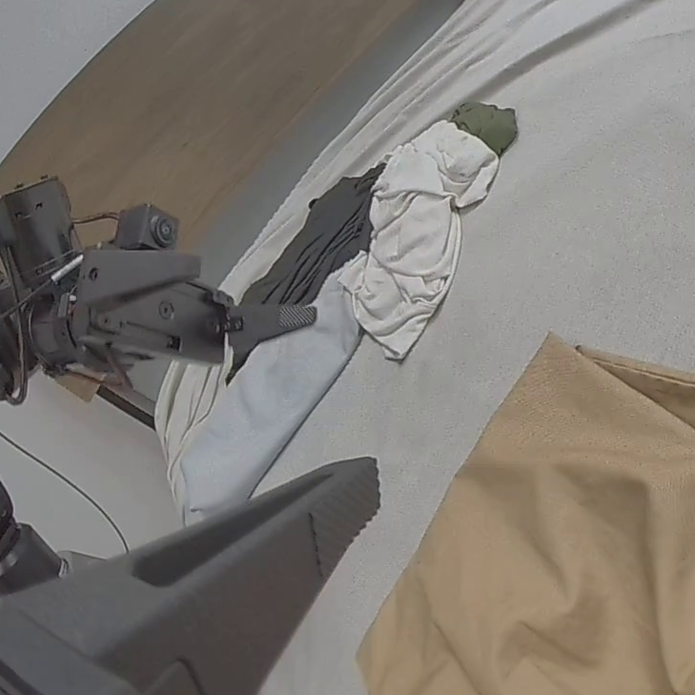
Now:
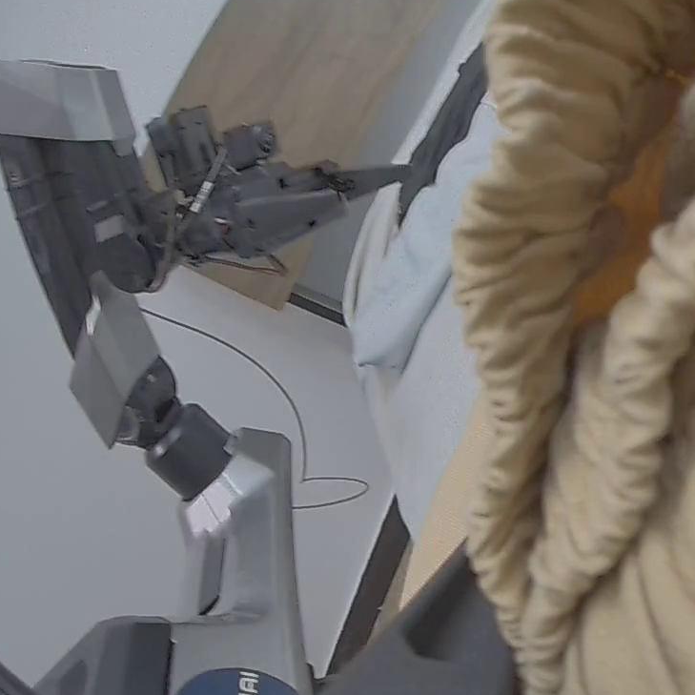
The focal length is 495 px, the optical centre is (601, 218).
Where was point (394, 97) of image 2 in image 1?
[238, 201]
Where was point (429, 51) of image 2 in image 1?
[283, 163]
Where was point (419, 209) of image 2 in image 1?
[258, 360]
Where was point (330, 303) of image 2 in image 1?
[139, 401]
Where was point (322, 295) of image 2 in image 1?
[131, 389]
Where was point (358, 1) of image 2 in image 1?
[224, 94]
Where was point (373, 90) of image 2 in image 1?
[218, 190]
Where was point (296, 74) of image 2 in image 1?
[145, 157]
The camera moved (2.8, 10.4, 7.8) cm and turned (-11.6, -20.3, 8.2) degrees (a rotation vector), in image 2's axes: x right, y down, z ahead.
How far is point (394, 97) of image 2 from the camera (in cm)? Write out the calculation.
Match in image 1: (238, 201)
Lens distortion: too large to triangulate
Depth: about 98.5 cm
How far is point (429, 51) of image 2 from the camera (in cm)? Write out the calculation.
Match in image 1: (283, 163)
Lens distortion: too large to triangulate
Depth: about 101.3 cm
